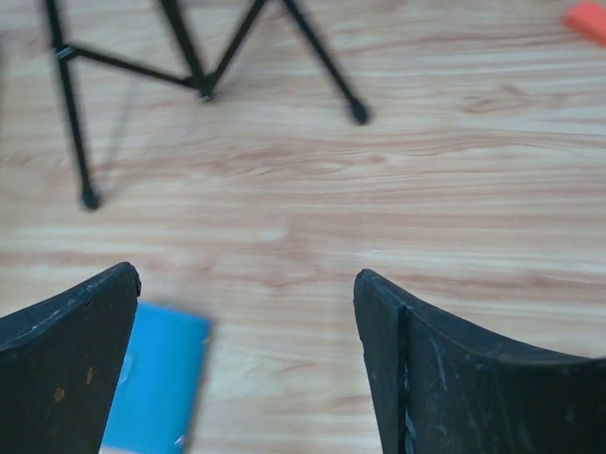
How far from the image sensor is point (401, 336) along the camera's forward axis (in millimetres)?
97

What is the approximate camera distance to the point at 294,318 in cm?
32.8

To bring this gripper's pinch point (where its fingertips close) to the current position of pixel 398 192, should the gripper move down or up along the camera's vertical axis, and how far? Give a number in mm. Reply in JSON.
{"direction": "up", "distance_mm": 47}

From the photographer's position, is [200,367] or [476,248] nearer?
[200,367]

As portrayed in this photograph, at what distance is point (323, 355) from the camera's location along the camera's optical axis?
1.036ft

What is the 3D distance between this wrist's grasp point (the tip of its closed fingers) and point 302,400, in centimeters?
19.4

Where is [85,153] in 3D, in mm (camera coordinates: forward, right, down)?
(327, -185, -63)

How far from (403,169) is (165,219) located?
221mm

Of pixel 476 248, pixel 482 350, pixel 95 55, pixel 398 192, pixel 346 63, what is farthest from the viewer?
pixel 346 63

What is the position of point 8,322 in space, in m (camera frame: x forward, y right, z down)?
(0.088, -0.069, 0.022)

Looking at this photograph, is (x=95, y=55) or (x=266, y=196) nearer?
(x=95, y=55)

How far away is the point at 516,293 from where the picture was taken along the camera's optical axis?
32.6cm

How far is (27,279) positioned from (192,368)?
189 mm

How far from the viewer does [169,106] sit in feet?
1.370

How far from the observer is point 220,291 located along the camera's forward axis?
1.112 feet

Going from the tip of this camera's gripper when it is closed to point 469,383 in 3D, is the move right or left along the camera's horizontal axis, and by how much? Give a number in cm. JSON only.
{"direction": "right", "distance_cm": 4.8}

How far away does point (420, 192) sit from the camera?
36.2 cm

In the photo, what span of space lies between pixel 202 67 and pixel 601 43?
1.212 ft

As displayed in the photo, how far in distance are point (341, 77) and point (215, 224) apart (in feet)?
0.544

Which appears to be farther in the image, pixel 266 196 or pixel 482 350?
pixel 266 196

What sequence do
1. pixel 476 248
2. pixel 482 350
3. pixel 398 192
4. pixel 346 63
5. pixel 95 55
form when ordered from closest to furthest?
1. pixel 482 350
2. pixel 95 55
3. pixel 476 248
4. pixel 398 192
5. pixel 346 63

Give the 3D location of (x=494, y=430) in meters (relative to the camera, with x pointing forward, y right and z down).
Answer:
(0.064, 0.028, 0.031)

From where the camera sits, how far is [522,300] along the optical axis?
32.4cm

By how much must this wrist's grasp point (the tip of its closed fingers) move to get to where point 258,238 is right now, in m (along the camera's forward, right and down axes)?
(0.207, -0.017, -0.007)

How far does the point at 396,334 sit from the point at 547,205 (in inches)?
12.16

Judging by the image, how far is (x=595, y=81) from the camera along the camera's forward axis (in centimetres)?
39.1
